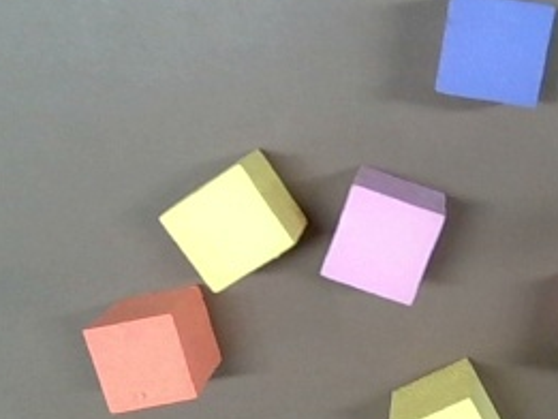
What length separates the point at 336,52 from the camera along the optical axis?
1.761 ft

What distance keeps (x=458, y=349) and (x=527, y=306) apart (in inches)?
2.24

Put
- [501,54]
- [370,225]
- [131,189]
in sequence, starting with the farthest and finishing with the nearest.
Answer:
1. [131,189]
2. [370,225]
3. [501,54]

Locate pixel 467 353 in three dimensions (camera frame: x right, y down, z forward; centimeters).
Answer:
(13.2, 10.1, 56.9)

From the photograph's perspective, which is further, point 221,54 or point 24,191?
point 24,191

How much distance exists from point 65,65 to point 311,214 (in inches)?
7.42

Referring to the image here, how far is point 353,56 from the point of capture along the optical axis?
53.6 cm

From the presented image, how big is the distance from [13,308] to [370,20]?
0.32 m

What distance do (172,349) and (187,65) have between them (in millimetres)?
184

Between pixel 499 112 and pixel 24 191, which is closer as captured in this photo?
pixel 499 112

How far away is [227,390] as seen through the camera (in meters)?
0.61

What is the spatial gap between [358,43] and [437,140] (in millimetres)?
81

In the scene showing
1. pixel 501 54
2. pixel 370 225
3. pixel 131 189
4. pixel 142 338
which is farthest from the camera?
pixel 131 189

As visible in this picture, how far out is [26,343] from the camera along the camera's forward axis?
62.6 centimetres

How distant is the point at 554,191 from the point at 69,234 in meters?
0.33

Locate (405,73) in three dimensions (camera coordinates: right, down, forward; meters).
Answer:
(0.082, -0.088, 0.532)

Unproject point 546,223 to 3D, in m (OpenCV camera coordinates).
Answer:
(0.179, 0.009, 0.538)

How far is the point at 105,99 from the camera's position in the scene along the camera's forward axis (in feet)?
1.88

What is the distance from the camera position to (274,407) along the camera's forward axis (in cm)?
60.4

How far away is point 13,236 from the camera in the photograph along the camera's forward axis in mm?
607

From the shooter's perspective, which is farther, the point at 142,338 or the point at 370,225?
the point at 142,338

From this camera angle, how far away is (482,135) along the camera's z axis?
0.53m

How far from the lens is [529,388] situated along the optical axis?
0.57 metres
